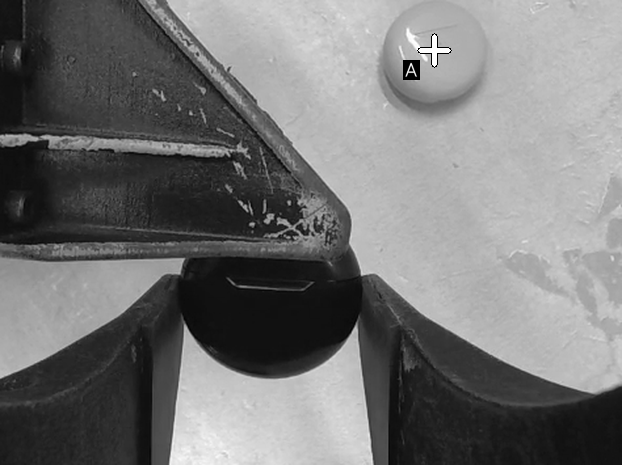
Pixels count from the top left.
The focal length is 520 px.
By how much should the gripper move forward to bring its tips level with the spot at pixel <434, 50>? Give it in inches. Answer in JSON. {"answer_in": 5}
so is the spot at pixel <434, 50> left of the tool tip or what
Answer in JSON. {"answer": false}
